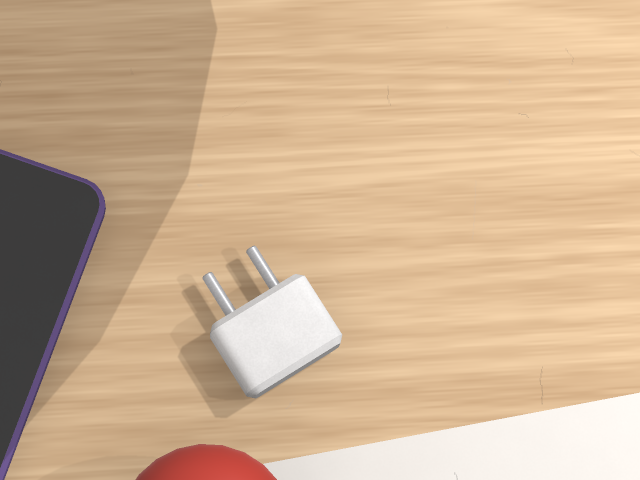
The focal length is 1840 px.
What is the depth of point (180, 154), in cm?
69.7
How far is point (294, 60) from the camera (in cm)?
70.8
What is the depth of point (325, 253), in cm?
69.3
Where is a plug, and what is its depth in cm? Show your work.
Location: (272, 330)
Endpoints: (215, 346), (311, 286)
Span in pixels = √((311 − 215)² + (346 − 286)²) = 113 px
Physical span ≈ 4.1 cm
Distance from the camera = focal length × physical span / span in pixels = 1840 × 4.1 / 113 = 66.8 cm
